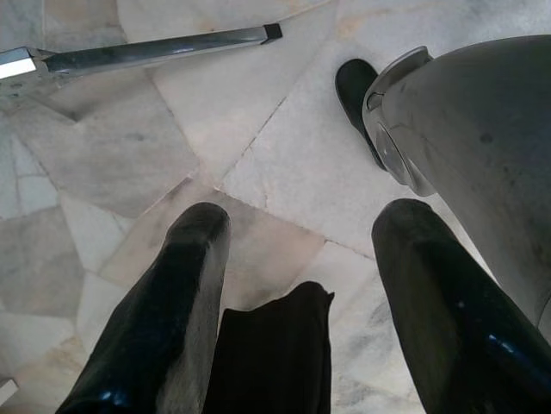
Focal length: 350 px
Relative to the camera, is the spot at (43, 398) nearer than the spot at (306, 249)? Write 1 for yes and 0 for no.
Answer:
0
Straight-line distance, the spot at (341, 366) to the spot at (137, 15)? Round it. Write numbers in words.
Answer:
seventy-six centimetres
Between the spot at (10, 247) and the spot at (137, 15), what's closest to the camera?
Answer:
the spot at (137, 15)
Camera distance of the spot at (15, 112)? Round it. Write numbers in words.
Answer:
sixty-four centimetres
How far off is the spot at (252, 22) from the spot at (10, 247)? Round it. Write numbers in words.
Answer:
seventy-one centimetres
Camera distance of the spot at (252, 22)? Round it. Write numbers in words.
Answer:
fifty-four centimetres
